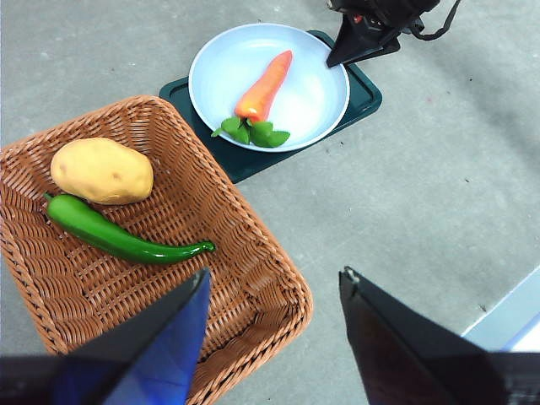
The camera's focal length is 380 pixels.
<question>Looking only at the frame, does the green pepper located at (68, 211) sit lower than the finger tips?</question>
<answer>No.</answer>
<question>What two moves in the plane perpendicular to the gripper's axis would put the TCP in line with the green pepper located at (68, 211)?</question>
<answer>The alignment correction needed for the green pepper located at (68, 211) in the gripper's frame is 193 mm left and 61 mm down.</answer>
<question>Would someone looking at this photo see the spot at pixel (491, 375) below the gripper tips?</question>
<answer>Yes.</answer>
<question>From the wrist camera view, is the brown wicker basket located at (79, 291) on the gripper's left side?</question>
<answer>Yes.</answer>
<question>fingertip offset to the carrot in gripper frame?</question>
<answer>25 mm left, 23 mm up and 334 mm forward from the fingertips.</answer>
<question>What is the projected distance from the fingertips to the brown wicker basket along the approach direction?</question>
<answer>About 183 mm.</answer>
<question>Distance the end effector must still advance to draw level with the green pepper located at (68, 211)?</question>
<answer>Something like 218 mm.</answer>
